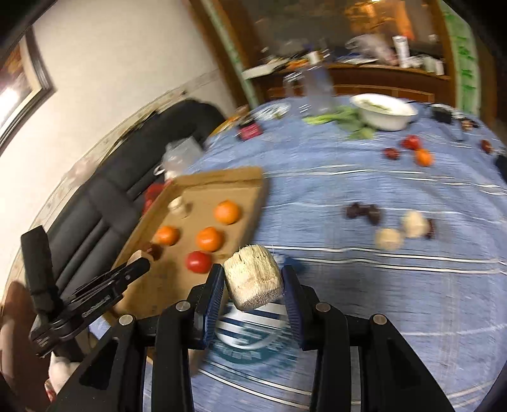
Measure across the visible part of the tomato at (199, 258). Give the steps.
True size ≈ 2.8 cm
Opposite edges: (195, 272), (202, 251)
Size in pixels = √((202 - 195)² + (272 - 251)²) = 22 px
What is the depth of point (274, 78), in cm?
95.9
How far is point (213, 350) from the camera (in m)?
0.173
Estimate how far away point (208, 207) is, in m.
0.331
